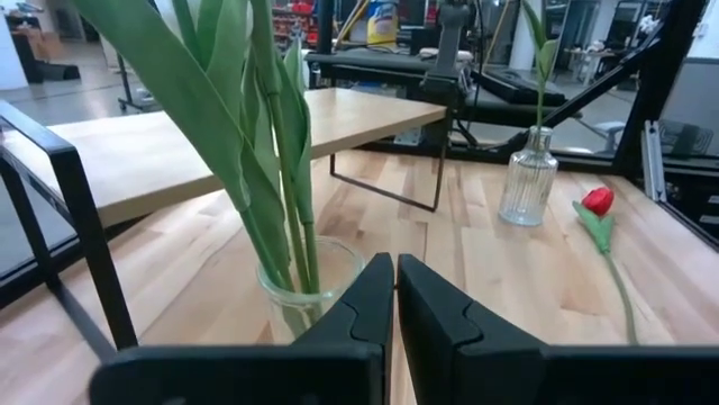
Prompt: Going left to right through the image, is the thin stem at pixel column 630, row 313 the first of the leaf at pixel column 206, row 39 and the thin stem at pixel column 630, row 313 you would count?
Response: no

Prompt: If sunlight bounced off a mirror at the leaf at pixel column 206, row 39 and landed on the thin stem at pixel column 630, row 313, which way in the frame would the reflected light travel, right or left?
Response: right

